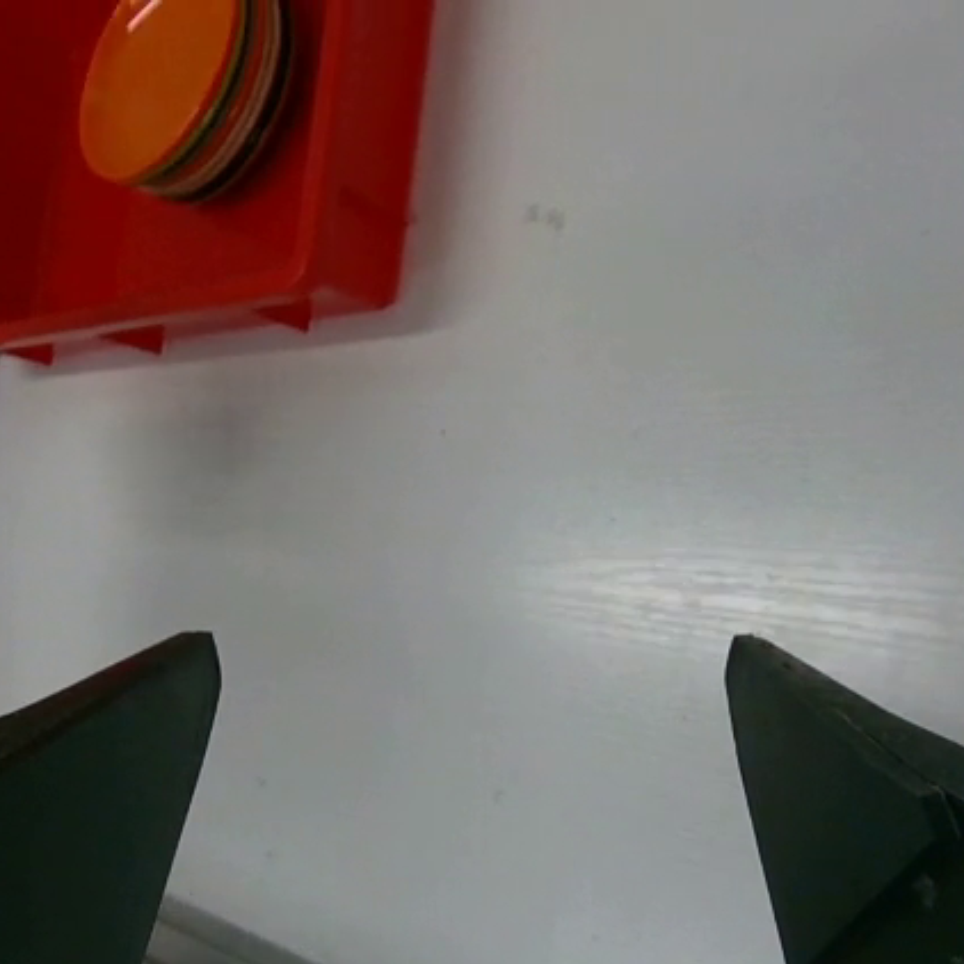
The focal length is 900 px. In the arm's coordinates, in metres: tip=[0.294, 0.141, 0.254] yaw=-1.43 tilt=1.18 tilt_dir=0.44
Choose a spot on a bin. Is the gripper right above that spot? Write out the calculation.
Bin: at (346, 229)
Going straight down, the gripper lands at: (844, 701)
Offset right in the picture ≈ -0.203 m
Offset up in the picture ≈ 0.231 m
Picture right, in the arm's axes = (cos(yaw), sin(yaw)) = (cos(-1.43), sin(-1.43)) = (0.140, -0.990)
Picture up, in the arm's axes = (-sin(yaw), cos(yaw)) = (0.990, 0.140)
Move = offset right · picture right + offset up · picture up = -0.203 · (0.140, -0.990) + 0.231 · (0.990, 0.140) = (0.200, 0.233) m
Target = tip + move = (0.294, 0.141) + (0.200, 0.233) = (0.494, 0.374) m
Length of the move = √(0.200² + 0.233²) = 0.307 m
Lined up (within 0.02 m)? 0.307 ≥ 0.02, so no
